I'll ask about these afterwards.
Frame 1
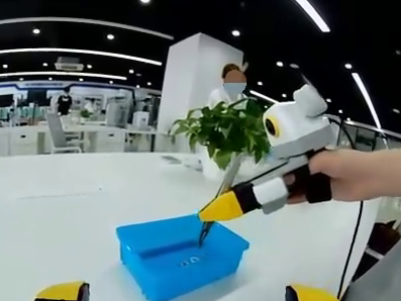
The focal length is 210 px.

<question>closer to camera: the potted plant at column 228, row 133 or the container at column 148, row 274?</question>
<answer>I'd say the container.</answer>
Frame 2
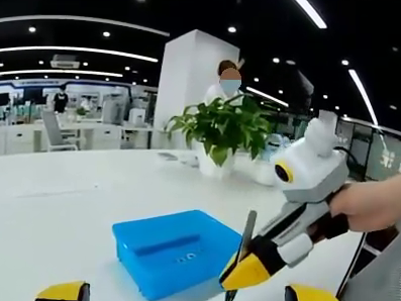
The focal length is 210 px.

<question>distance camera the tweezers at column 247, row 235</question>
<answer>I'd say 21.2 cm.</answer>
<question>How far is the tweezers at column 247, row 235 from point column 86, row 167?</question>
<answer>I'd say 70.8 cm.</answer>
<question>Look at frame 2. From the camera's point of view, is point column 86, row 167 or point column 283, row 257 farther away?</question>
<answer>Looks like point column 86, row 167.</answer>
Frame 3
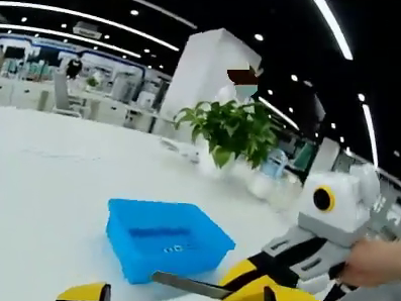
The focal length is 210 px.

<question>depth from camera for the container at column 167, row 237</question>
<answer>Somewhere near 33.2 cm.</answer>
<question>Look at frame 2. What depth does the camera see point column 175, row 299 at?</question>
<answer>21.6 cm.</answer>
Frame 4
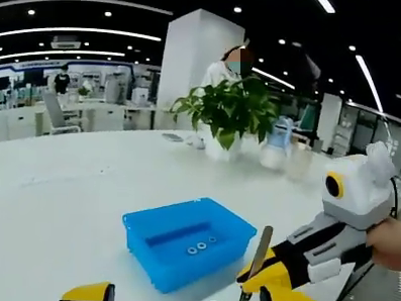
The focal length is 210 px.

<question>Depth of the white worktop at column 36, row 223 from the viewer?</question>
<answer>28.0 cm.</answer>
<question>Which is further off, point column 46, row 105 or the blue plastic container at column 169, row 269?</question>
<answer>Point column 46, row 105 is the more distant one.</answer>
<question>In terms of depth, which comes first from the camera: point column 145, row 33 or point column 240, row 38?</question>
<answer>I'd say point column 240, row 38.</answer>
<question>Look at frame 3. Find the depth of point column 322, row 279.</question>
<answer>13.5 cm from the camera.</answer>
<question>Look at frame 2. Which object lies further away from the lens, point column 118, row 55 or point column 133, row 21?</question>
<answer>Probably point column 118, row 55.</answer>
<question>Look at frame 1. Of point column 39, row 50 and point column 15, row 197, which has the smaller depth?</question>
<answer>The closer one is point column 15, row 197.</answer>
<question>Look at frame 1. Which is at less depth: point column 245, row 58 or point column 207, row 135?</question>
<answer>That's point column 207, row 135.</answer>
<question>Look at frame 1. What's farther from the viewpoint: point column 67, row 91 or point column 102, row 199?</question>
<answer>Point column 67, row 91 is further.</answer>
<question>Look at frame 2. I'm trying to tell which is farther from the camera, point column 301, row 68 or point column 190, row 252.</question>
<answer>I think point column 301, row 68.</answer>
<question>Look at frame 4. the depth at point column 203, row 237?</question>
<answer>Somewhere near 34.1 cm.</answer>
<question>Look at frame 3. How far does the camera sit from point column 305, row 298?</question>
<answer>I'd estimate 7.6 cm.</answer>
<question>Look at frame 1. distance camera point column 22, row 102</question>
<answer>382.9 cm from the camera.</answer>
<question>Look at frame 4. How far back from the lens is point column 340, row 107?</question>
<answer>It's 479.0 cm away.</answer>
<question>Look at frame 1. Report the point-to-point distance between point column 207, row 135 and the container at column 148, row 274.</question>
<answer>About 60.7 cm apart.</answer>
